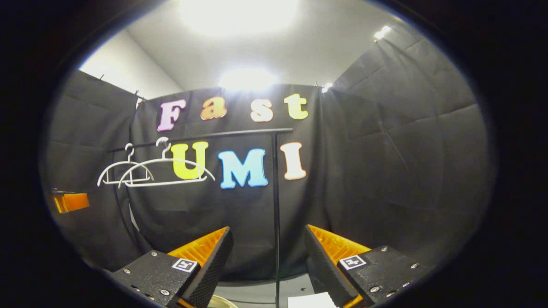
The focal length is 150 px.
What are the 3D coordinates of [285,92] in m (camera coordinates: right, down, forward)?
(0.113, -0.665, 1.303)

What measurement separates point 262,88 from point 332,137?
813 millimetres

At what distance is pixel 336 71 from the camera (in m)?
2.581

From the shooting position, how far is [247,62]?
2.332 meters

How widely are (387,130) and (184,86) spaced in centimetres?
386.2

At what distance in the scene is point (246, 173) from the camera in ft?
3.629

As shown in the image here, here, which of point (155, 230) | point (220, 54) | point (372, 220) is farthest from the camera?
point (220, 54)

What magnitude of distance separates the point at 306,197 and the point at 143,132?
1619 mm

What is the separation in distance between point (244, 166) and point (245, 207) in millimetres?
358

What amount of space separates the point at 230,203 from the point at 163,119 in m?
1.079

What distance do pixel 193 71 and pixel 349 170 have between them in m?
3.312

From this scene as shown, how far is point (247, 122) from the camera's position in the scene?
3.921 ft

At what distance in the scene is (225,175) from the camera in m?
1.079

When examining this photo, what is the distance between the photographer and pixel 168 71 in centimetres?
197.1

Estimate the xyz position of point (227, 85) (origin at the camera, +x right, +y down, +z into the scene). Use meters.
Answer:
(-0.443, -0.765, 1.257)

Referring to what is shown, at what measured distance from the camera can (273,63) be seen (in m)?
2.440

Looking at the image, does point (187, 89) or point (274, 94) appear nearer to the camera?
point (274, 94)

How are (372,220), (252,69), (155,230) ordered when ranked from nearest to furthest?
(372,220)
(155,230)
(252,69)

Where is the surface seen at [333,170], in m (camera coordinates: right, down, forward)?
(0.445, 0.138, 1.037)

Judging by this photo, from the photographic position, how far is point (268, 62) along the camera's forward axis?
241.6cm

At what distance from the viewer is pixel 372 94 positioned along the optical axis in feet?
2.075

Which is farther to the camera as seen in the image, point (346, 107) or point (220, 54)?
point (220, 54)

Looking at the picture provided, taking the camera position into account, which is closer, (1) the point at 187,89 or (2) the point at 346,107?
(2) the point at 346,107
